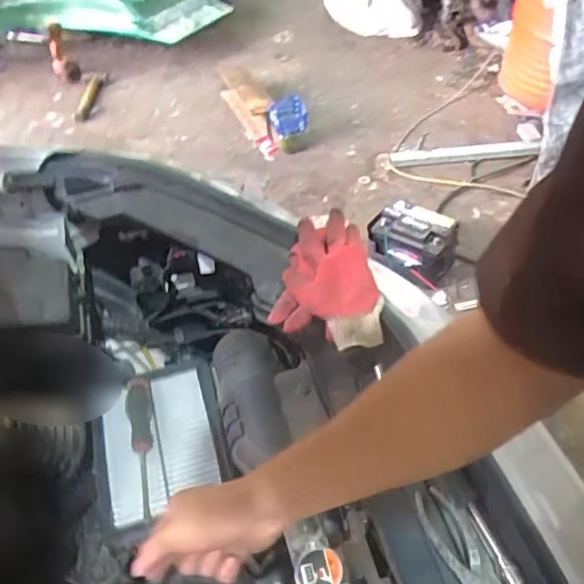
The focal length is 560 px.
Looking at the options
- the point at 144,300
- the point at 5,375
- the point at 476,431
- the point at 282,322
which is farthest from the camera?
the point at 144,300

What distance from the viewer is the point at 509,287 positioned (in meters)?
0.324

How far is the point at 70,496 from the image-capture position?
726 mm

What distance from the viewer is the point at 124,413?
748 mm

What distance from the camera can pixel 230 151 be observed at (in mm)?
2640

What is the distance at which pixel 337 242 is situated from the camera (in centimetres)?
72.4

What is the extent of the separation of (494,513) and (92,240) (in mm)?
777

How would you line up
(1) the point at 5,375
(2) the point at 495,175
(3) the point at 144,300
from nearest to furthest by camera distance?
1. (1) the point at 5,375
2. (3) the point at 144,300
3. (2) the point at 495,175

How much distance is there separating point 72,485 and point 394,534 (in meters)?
0.435

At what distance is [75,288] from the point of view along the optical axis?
0.822 meters

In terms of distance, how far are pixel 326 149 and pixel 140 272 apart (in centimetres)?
164.7

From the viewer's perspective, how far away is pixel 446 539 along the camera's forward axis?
1.623 feet

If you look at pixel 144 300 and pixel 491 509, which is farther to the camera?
pixel 144 300

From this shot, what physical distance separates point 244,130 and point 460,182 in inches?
39.82

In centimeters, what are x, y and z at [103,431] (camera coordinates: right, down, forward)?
(-24.6, 18.4, 74.0)

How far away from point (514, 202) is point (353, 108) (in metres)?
0.873

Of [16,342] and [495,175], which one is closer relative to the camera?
[16,342]

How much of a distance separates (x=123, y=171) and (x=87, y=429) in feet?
1.207

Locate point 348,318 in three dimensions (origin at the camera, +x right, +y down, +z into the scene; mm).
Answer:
(67, 32, 654)

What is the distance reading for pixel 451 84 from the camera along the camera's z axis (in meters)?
2.694

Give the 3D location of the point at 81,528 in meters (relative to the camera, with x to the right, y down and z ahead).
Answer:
(-0.280, 0.317, 0.742)

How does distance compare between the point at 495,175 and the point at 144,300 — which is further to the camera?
the point at 495,175

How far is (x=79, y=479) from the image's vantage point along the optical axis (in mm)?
743
